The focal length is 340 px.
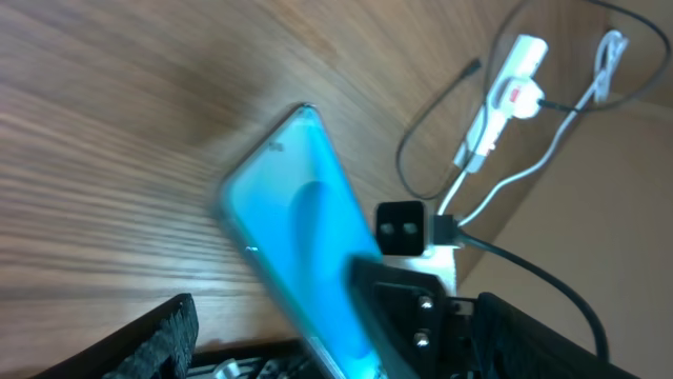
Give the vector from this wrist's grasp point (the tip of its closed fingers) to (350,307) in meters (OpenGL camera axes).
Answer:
(0.008, -0.025, -0.076)

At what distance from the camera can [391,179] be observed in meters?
0.453

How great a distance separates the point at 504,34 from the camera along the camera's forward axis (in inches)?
17.55

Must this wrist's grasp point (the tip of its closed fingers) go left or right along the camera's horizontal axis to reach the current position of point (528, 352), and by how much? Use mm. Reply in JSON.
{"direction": "right", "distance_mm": 40}

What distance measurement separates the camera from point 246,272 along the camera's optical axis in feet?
1.218

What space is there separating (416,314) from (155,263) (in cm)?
23.0

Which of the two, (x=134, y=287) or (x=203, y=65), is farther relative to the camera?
(x=134, y=287)

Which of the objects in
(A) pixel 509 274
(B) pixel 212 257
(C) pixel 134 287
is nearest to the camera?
(C) pixel 134 287

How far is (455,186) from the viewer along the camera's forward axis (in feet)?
1.833

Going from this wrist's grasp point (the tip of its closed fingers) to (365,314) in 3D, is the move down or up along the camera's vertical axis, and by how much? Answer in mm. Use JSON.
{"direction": "down", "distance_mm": 27}

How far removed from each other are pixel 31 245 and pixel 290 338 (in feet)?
1.164

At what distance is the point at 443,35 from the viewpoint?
14.75 inches

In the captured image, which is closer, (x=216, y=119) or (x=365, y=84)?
(x=216, y=119)

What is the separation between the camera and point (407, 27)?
13.29 inches

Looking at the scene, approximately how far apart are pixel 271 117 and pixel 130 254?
0.528 feet

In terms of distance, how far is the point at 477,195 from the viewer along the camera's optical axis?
2.172 ft

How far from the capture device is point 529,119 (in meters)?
0.635

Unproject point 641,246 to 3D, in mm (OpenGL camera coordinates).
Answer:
(642, -119, -710)

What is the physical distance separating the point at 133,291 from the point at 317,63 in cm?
25.4

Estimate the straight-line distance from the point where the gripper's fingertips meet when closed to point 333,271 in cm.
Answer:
6.6

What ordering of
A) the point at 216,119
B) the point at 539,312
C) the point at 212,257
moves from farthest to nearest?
the point at 539,312
the point at 212,257
the point at 216,119

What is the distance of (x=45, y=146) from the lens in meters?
0.205

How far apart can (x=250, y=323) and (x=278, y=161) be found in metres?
0.343

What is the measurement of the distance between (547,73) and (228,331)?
2.106 feet

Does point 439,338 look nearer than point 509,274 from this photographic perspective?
Yes

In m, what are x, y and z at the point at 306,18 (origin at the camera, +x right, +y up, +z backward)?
(-0.024, 0.135, -0.267)

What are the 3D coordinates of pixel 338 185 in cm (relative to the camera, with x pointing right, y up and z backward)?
(0.0, 0.2, -15.8)
